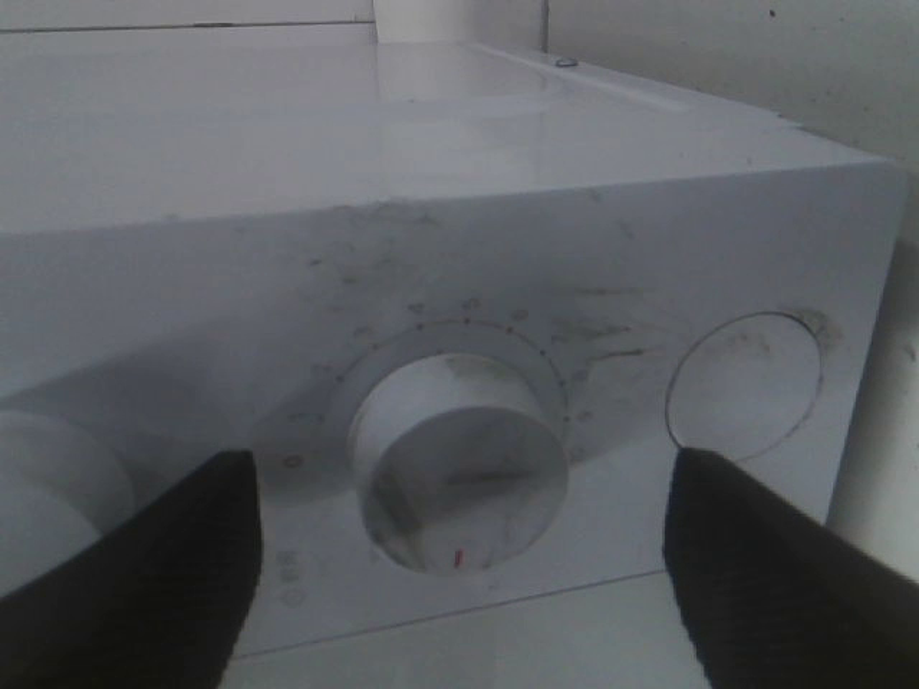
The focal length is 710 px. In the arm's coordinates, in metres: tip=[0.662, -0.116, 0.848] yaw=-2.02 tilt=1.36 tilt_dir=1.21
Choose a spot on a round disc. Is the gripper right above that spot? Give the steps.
Round disc: at (745, 375)
Spot straight below the gripper: (460, 503)
Offset right in the image ≈ -0.017 m (measured in the arm's xy plane; from this camera angle, the point appears right of the landing spot)
Offset up in the image ≈ 0.007 m
Image right, in the arm's axes = (cos(yaw), sin(yaw)) = (cos(-2.02), sin(-2.02)) = (-0.434, -0.901)
Image up, in the arm's axes = (-sin(yaw), cos(yaw)) = (0.901, -0.434)
Move = offset right × image right + offset up × image up = -0.017 × (-0.434, -0.901) + 0.007 × (0.901, -0.434) = (0.014, 0.012) m
New position = tip + move = (0.662, -0.116) + (0.014, 0.012) = (0.676, -0.104) m
Length of the move = √(0.014² + 0.012²) = 0.018 m
Lined up (within 0.02 m)? 0.018 < 0.02, so yes
